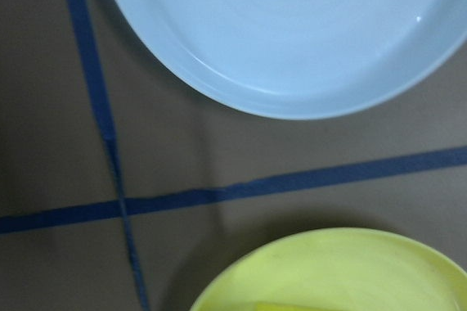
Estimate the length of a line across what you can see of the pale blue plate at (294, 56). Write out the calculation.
Actual size ≈ 13.9 cm
Edges: (158, 59), (446, 59)
Size in pixels = 446 - 158 = 288 px
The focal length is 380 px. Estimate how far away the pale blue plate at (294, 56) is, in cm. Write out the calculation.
Distance = focal length · actual size / size in pixels = 380 · 13.9 / 288 = 18.3 cm
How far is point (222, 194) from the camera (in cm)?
21.4
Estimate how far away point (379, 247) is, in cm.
21.3
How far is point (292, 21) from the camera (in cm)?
19.0
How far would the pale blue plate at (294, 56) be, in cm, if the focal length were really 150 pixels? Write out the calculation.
Distance = focal length · actual size / size in pixels = 150 · 13.9 / 288 = 7.2 cm
